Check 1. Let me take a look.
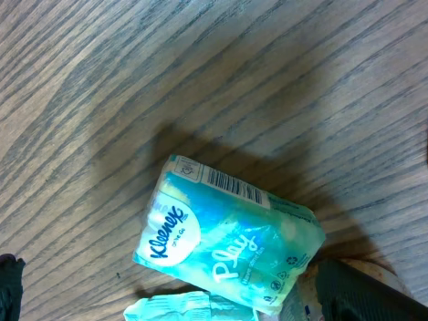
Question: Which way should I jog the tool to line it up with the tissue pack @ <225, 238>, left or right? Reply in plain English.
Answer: To bring the tool in line with the tissue pack @ <225, 238>, nudge it right.

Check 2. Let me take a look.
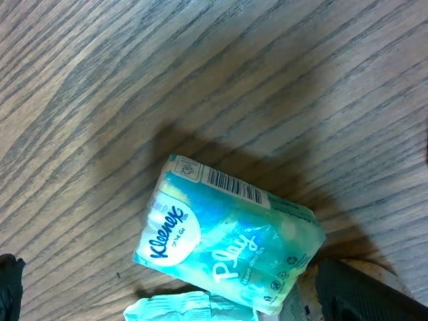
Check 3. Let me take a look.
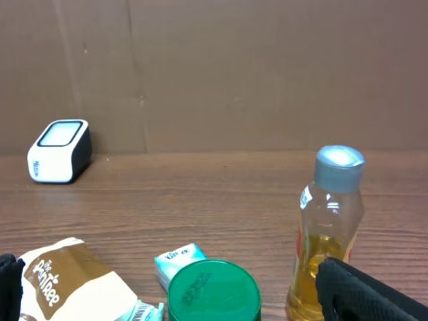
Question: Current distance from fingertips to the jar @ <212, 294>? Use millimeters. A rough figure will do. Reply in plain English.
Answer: The straight-line distance between the gripper tips and the jar @ <212, 294> is 130 mm.

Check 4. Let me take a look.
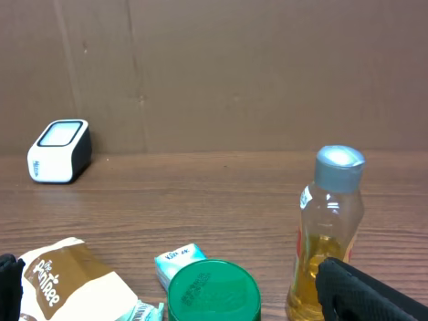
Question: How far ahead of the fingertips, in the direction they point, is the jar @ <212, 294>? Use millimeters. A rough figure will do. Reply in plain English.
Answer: Along the gripper's pointing direction, the jar @ <212, 294> lies ahead of the fingertips by 79 mm.

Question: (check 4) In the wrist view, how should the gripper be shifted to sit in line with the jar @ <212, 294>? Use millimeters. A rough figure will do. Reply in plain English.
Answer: To point right at the jar @ <212, 294>, I need to shift 26 mm to the right and 99 mm down.

